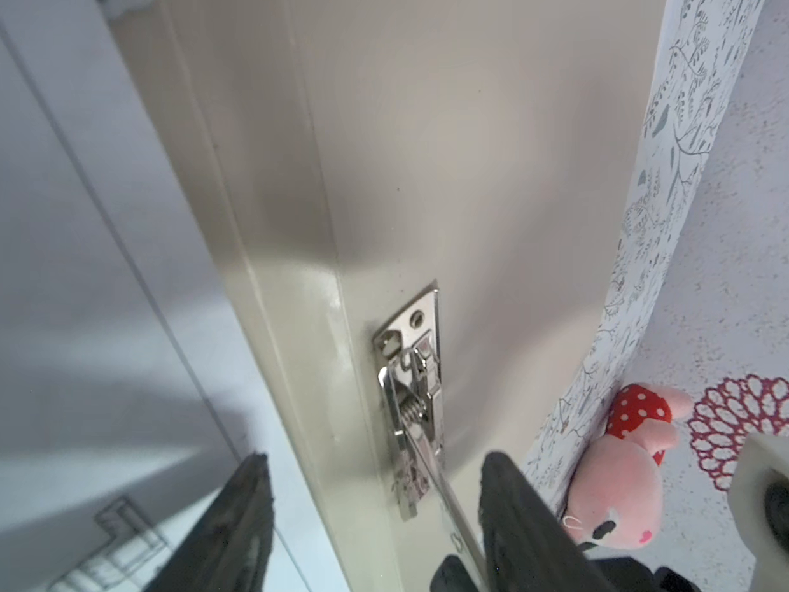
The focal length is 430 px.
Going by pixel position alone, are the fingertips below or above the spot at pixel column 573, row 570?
above

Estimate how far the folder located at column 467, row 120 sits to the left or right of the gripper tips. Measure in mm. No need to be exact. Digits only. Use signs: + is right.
+26

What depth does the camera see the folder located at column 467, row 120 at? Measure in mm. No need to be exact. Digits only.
123

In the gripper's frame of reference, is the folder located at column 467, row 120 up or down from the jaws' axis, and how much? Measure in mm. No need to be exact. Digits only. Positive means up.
+60

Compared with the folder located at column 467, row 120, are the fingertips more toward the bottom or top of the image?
bottom

